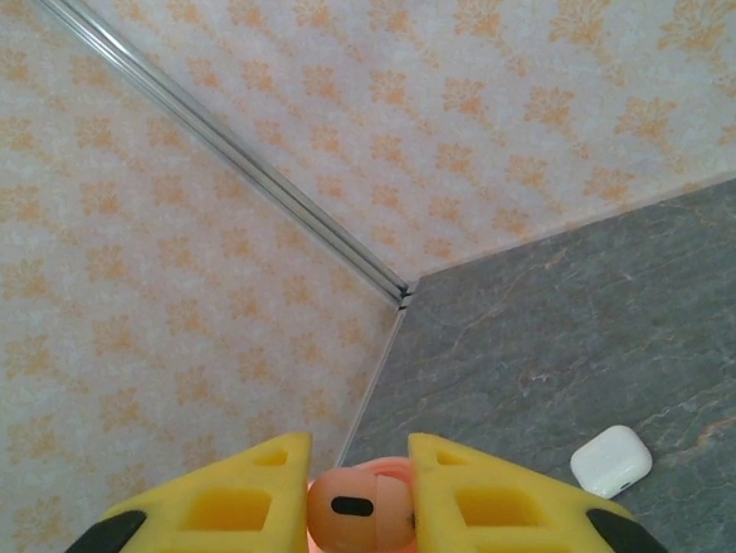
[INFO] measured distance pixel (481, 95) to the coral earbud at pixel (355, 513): 547 mm.
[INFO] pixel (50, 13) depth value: 667 mm.
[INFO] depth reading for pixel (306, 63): 614 mm.
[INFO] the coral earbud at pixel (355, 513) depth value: 81 mm.
